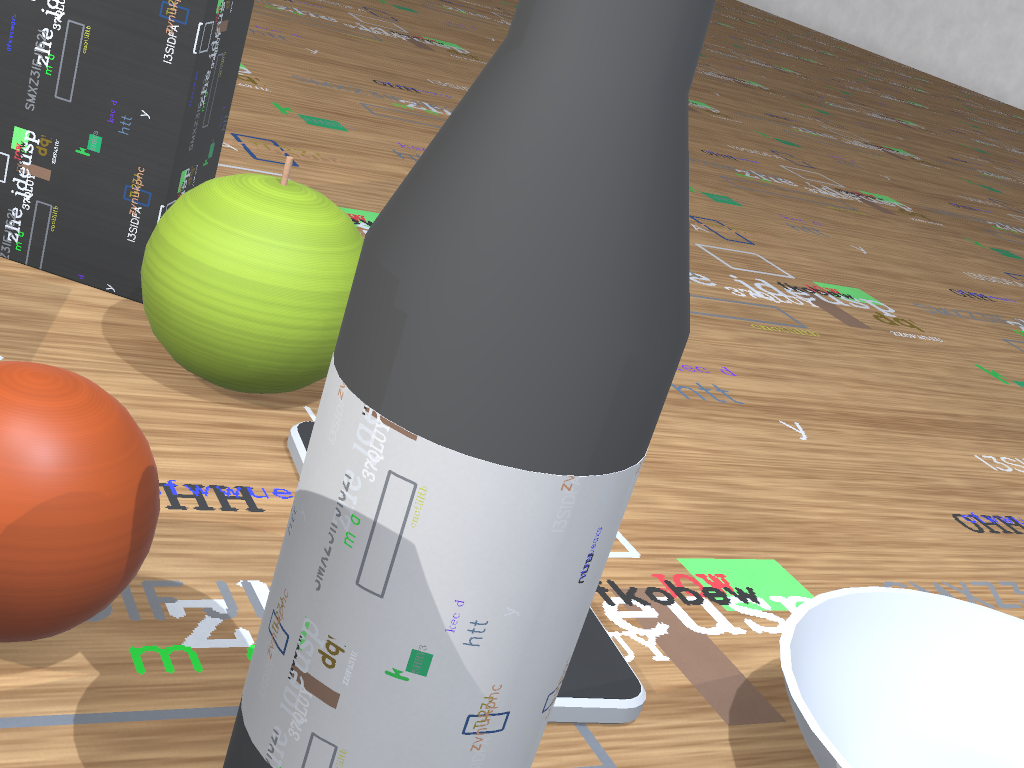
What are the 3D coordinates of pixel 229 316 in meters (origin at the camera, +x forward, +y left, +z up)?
(0.452, 0.096, 0.023)

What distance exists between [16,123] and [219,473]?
0.19 metres

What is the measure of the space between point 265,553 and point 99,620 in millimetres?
64

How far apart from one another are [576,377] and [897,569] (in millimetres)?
349

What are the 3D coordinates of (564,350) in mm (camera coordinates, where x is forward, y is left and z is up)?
(211, -8, 5)

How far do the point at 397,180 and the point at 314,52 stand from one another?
1.343ft

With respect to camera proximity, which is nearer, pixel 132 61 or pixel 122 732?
pixel 122 732

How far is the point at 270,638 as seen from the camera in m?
0.25

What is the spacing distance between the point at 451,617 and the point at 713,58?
7.613 ft

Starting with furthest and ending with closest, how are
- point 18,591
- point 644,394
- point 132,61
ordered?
point 132,61 → point 18,591 → point 644,394

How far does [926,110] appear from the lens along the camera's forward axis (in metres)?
2.80

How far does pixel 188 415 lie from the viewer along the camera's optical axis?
1.523ft

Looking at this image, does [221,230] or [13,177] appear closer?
[221,230]

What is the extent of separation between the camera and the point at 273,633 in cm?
24.8

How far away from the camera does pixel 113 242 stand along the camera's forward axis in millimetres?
537

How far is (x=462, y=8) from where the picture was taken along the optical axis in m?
1.95

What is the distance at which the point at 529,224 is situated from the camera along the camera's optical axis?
20.9cm

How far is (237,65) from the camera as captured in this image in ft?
1.85

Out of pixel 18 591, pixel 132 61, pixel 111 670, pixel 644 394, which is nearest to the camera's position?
pixel 644 394

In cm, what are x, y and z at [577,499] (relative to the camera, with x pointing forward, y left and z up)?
(22.5, -1.1, -1.9)

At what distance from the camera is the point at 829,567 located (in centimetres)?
50.6

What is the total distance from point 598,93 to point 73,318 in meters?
0.35
